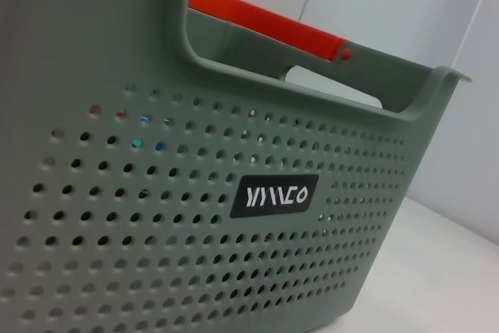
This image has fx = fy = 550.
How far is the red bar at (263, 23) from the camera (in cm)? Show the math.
Real size ≈ 2.3 cm
Endpoints: (260, 33), (268, 11)
Size in pixels = √((268 - 260)² + (33 - 11)²) = 23 px
Depth = focal length × real size / size in pixels = 550 × 2.3 / 23 = 55.0 cm
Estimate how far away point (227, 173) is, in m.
0.243
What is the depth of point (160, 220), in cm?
22.9
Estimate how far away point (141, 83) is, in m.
0.199
